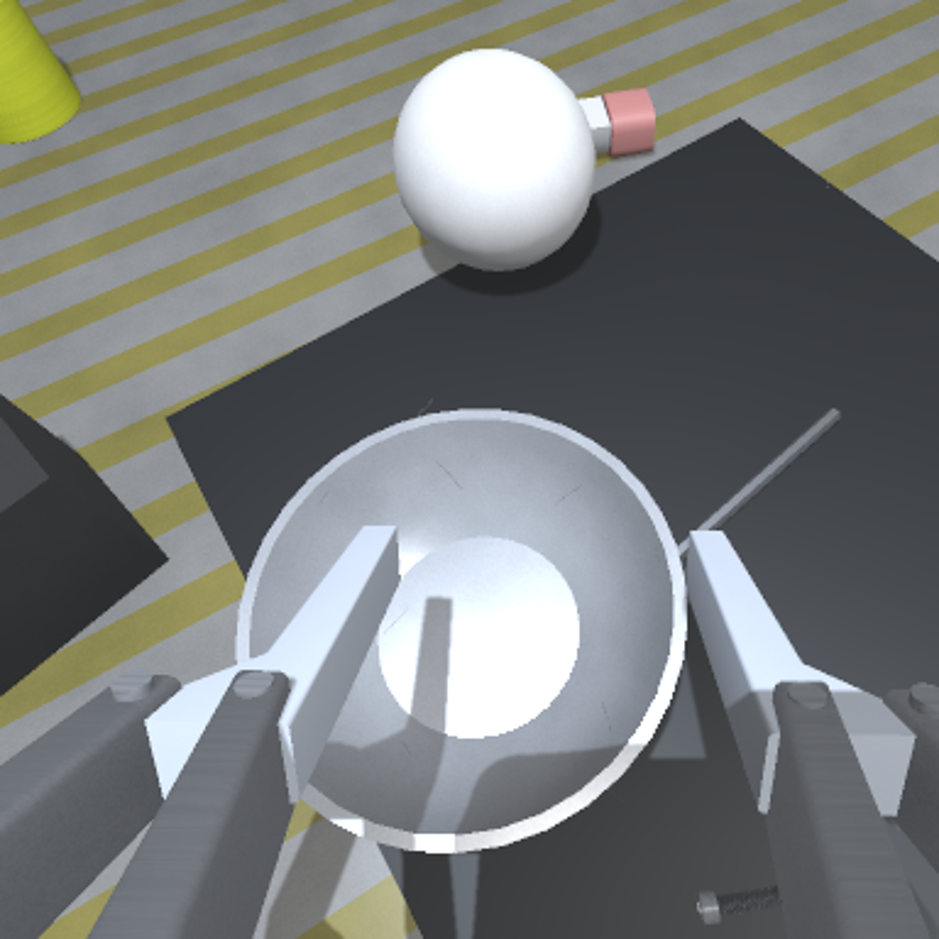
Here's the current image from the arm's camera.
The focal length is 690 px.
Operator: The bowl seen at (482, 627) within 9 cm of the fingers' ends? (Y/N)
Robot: Y
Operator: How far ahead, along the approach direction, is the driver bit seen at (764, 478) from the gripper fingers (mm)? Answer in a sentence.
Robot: Along the tool axis, the driver bit seen at (764, 478) sits beyond the tool tip by 67 mm.
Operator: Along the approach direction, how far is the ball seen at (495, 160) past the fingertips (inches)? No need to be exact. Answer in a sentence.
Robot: For the fingertips to be even with the ball seen at (495, 160), the arm must advance 4 in.
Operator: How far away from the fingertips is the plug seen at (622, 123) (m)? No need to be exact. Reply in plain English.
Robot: Straight-line range from the fingertips to the plug seen at (622, 123): 0.20 m.
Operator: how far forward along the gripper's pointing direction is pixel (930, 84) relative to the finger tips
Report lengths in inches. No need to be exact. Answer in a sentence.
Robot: Depth-wise, along the approach, pixel (930, 84) lies in front of the fingers by 8 in.
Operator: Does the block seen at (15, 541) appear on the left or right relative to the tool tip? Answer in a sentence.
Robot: In the photo, the block seen at (15, 541) is found to the left of the gripper.
